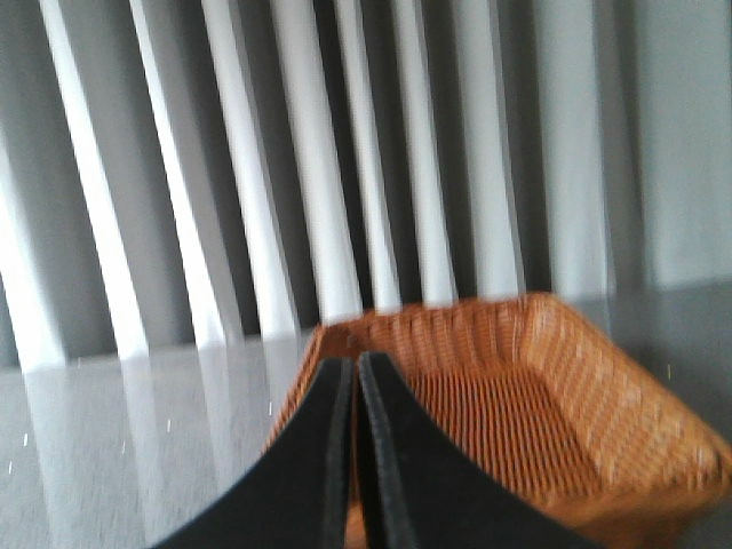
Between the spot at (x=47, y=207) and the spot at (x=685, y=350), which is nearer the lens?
spot at (x=685, y=350)
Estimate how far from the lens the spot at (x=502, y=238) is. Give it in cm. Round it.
78
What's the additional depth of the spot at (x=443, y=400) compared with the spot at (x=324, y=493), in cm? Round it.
43
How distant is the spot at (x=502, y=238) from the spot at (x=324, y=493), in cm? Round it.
74
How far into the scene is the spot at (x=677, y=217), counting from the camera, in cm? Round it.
78
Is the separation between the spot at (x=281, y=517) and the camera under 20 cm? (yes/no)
Yes
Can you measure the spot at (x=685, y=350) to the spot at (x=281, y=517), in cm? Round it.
60
